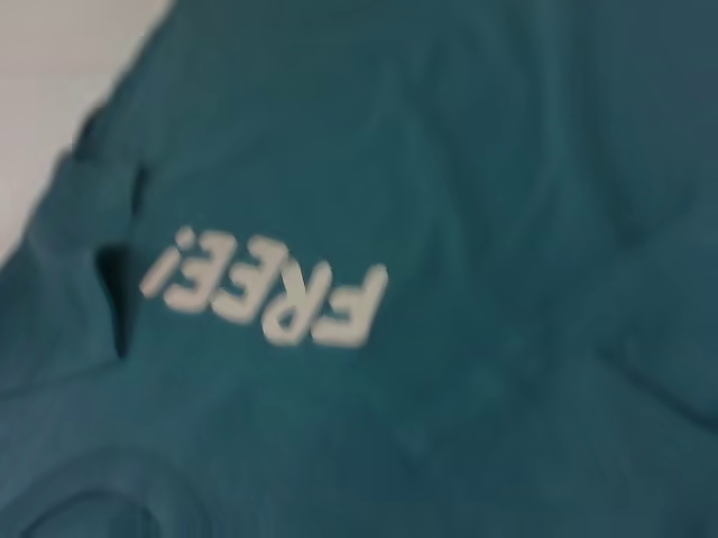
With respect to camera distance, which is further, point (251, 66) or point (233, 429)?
point (251, 66)

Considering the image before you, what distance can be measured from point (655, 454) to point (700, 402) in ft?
0.087

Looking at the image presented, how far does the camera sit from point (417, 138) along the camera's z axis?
406 millimetres

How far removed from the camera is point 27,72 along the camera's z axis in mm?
692

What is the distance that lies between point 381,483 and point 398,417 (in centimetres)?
3.1

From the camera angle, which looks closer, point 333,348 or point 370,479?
point 370,479

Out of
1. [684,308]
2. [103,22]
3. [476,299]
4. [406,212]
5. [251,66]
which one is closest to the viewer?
[684,308]

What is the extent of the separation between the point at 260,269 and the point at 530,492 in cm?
20.5

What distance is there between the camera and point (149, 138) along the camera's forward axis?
530 millimetres

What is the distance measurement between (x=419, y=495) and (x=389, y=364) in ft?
0.214

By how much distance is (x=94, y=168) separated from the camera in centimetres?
52.7

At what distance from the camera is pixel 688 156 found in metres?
0.322

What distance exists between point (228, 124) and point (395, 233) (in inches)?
7.40

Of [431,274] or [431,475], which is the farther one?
[431,274]

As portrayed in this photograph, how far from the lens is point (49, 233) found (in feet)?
1.621

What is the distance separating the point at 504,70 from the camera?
1.328ft

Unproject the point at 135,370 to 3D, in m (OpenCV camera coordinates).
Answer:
(-0.138, 0.059, 0.409)

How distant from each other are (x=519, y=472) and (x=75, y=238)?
1.159 ft

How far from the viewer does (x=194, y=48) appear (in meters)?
0.571

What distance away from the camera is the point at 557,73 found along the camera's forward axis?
0.385 m

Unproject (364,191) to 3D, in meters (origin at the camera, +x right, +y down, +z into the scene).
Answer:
(-0.001, -0.048, 0.402)

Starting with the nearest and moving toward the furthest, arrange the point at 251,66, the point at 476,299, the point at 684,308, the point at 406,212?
the point at 684,308, the point at 476,299, the point at 406,212, the point at 251,66

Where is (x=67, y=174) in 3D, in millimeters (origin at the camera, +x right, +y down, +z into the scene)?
(-230, -76, 532)
